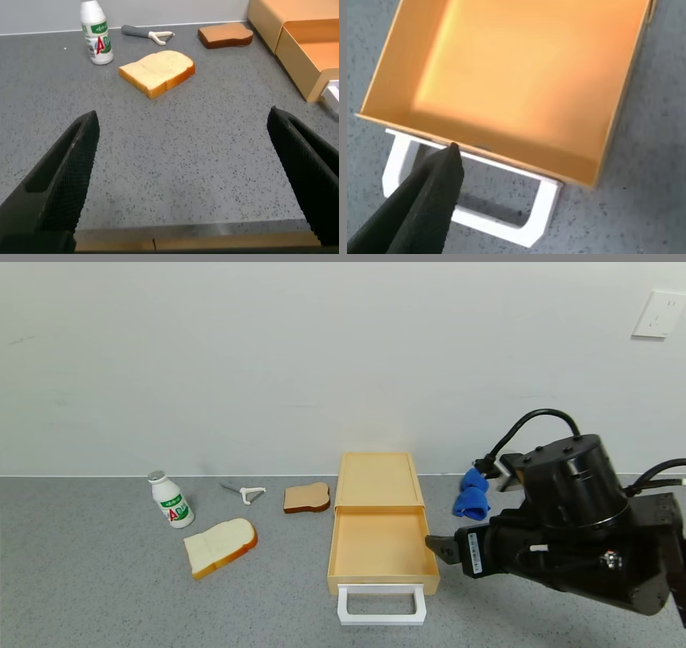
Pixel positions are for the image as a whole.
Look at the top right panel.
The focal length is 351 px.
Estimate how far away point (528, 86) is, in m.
0.323
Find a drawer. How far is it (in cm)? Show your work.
Pixel: (510, 75)
Edge pixels: (396, 13), (624, 85)
Span in the image = √((624 - 396)² + (85 - 13)²) = 239 px
Actual span ≈ 20.2 cm
Distance from the camera = focal length × actual span / span in the image = 351 × 20.2 / 239 = 29.7 cm
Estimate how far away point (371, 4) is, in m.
0.359
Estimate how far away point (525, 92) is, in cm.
32.3
